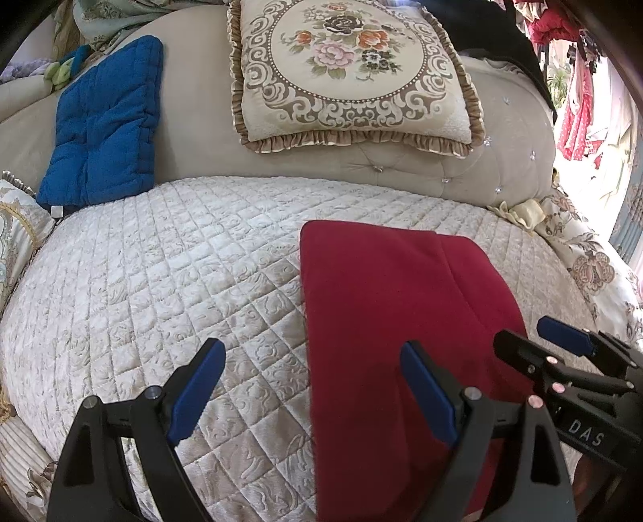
Which of point (235,359) and point (454,328) is at the front, depth-wise? Point (454,328) is closer.
Please report the distance between the lens and point (238,426). In centimetres, please. About 14.6 centimeters.
I want to know how far point (270,183) is from the camera. In centimetres, please. The depth is 45.8 centimeters.
Need depth of point (276,136) from the camera. In centimetres, please. About 41.4 centimeters.
Looking at this photo, what's the depth of point (462,378)? In centimetres, please. It's roughly 11.9 centimeters from the lens.
Looking at this photo, what's the depth of point (495,218)? In centimetres, please. Roughly 42.4 centimeters.
